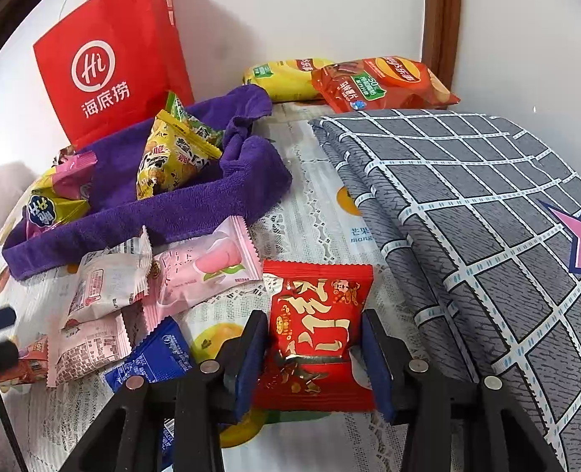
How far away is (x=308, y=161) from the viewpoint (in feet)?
0.718

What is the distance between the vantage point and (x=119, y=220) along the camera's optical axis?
0.493ft

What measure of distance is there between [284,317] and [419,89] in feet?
1.055

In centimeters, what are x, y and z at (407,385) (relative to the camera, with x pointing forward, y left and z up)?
(6.3, -3.5, -4.5)

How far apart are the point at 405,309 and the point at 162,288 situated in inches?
5.06

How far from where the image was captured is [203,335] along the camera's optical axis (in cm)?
12.2

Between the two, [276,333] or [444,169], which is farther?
[444,169]

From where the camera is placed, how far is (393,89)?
0.846ft

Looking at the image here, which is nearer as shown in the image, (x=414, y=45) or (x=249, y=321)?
(x=249, y=321)

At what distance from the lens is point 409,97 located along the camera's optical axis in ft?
0.863

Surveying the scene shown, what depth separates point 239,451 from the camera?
8.0cm

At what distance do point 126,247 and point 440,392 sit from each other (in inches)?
7.32

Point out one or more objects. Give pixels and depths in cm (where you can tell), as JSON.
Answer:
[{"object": "red snack packet", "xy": [313, 335], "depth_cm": 9.7}, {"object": "purple towel-lined basket", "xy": [206, 210], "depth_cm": 15.4}, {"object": "red paper bag", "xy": [110, 63]}]

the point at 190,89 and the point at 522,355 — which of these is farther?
the point at 190,89

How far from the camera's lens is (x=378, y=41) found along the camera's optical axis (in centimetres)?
37.5

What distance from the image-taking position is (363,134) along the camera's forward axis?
0.180 metres

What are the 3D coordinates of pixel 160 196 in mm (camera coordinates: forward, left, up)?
(147, 82, 26)

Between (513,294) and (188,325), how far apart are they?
16.2 cm
